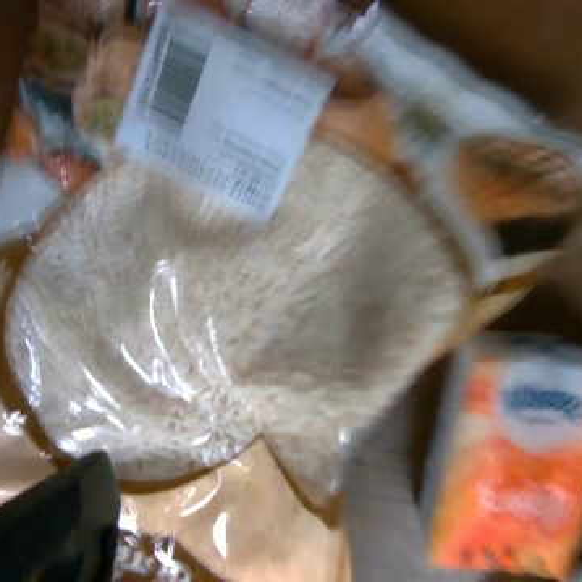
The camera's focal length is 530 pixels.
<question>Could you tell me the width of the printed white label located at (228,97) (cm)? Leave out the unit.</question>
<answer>4.7</answer>
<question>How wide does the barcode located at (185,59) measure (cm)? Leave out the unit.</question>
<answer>1.0</answer>
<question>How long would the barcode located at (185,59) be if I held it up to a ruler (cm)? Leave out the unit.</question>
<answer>2.2</answer>
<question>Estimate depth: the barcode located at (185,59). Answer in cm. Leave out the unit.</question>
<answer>13.4</answer>
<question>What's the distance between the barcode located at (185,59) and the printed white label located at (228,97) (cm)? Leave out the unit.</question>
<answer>1.5</answer>
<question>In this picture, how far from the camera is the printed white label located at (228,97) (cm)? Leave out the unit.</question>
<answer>13.6</answer>
